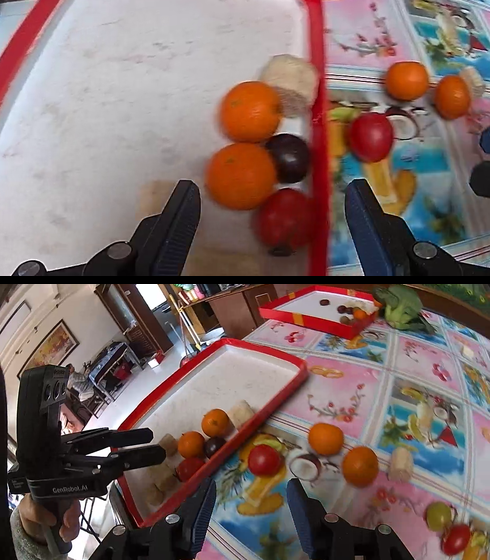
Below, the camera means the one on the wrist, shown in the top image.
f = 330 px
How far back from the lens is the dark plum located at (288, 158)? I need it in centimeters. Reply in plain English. The estimated depth of the dark plum located at (288, 158) from the camera is 17.6 cm.
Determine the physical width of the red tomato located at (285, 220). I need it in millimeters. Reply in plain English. The real-world width of the red tomato located at (285, 220) is close to 28 mm.
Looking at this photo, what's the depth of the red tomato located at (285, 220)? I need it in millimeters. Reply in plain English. In camera coordinates, the red tomato located at (285, 220) has a depth of 151 mm.
